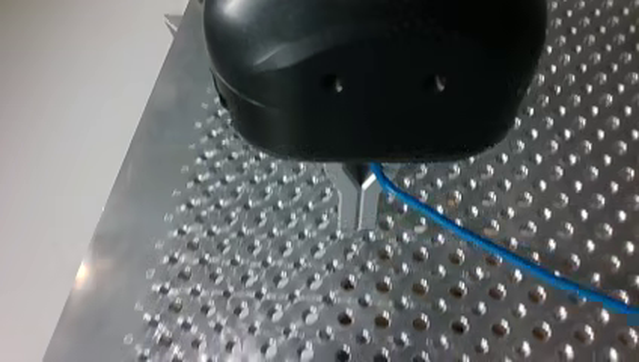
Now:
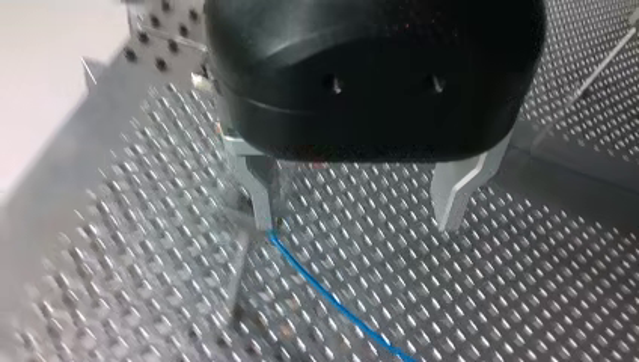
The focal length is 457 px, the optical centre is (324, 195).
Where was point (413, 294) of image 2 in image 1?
[572, 132]
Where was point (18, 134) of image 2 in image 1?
[128, 98]
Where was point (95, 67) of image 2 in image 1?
[175, 19]
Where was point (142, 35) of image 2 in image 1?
out of view
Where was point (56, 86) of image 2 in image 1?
[147, 46]
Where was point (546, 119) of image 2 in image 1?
out of view
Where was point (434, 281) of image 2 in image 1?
[597, 111]
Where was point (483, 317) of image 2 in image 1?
out of view
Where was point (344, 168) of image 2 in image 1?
hidden
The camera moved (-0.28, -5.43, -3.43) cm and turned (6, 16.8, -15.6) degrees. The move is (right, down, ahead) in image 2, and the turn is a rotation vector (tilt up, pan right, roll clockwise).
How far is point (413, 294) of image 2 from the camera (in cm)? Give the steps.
Same point in image 1: (572, 132)
Lens distortion: small
With the camera's turn undone = (572, 132) rotated by (-6, -16.8, 15.6) degrees = (420, 229)
Shift in y = 229 - 294 = -65 px
Pixels from centre = 229 - 195 = 34 px
Depth = (focal length × move down - pixels from centre × move ahead) / shift = (457 × (-5.43) - 34 × (-3.43)) / (-65) = (-2481.51 - (-116.62)) / (-65) = -2364.89 / (-65) = 36.4 cm
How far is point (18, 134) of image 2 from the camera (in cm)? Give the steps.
Same point in image 1: (128, 98)
Lens distortion: small
With the camera's turn undone = (128, 98) rotated by (-6, -16.8, 15.6) degrees = (-14, 57)
Shift in y = 57 - 134 = -77 px
Pixels from centre = 57 - 195 = -138 px
Depth = (focal length × move down - pixels from centre × move ahead) / shift = (457 × (-5.43) - (-138) × (-3.43)) / (-77) = (-2481.51 - 473.34) / (-77) = -2954.85 / (-77) = 38.4 cm
